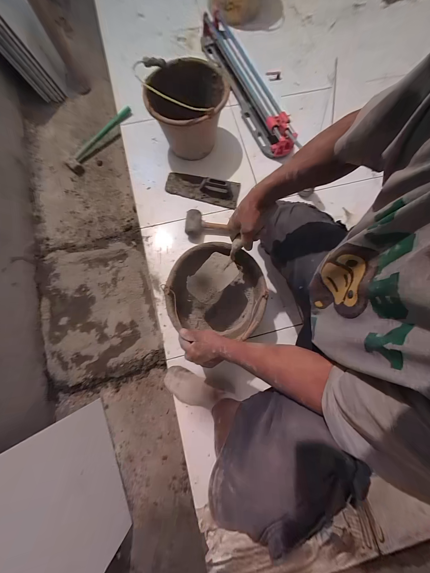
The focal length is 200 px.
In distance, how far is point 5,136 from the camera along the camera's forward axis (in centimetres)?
75.8

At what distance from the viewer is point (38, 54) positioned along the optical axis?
32.39 inches

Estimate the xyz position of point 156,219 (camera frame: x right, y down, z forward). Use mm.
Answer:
(-227, -260, 769)

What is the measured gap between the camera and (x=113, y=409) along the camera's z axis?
67.5 centimetres

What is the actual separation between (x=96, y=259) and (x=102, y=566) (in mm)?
857

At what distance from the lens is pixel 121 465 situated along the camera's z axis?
2.096 ft

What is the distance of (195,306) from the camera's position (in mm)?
633

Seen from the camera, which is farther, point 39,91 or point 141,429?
point 39,91

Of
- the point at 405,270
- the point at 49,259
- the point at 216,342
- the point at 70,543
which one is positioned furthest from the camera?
the point at 49,259

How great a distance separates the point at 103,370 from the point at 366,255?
77.9 centimetres

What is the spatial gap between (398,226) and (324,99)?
43.13 inches

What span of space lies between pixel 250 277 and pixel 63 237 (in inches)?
29.84

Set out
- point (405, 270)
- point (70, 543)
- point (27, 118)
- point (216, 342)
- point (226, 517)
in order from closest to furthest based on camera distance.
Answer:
point (405, 270) < point (226, 517) < point (216, 342) < point (70, 543) < point (27, 118)

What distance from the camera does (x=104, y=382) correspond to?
690mm

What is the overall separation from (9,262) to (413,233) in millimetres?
972

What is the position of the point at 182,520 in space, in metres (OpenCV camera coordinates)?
(-0.099, 0.717, 0.603)

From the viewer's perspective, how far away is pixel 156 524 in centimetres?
60.5

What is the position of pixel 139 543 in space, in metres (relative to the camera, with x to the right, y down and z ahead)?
(-0.225, 0.770, 0.590)

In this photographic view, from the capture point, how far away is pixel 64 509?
49.5 centimetres

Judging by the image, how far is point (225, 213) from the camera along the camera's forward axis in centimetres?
78.0

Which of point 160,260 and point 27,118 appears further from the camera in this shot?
point 27,118

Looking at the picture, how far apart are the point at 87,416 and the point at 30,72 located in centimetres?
139.3

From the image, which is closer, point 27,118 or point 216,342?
point 216,342
